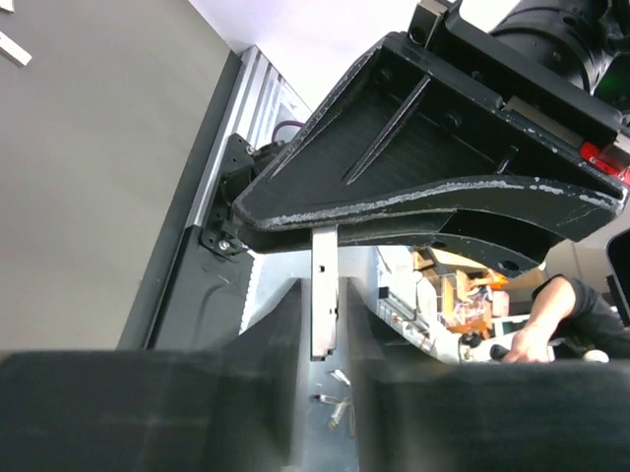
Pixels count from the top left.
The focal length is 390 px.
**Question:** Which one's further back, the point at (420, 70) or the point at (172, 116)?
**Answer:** The point at (172, 116) is the farther one.

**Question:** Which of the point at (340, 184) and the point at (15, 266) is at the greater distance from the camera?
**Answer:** The point at (15, 266) lies farther out.

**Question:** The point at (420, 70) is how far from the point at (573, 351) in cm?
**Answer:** Approximately 118.7 centimeters.

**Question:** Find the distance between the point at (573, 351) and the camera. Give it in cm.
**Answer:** I'd estimate 104.6 centimeters.

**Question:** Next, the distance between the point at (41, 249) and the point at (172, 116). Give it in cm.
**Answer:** Approximately 24.5 centimeters.

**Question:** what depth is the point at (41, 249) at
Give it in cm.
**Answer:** 35.2 centimeters.

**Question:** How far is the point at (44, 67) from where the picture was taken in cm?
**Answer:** The depth is 38.5 centimeters.

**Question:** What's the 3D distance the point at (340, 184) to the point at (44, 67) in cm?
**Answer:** Estimated: 41.3 centimeters.

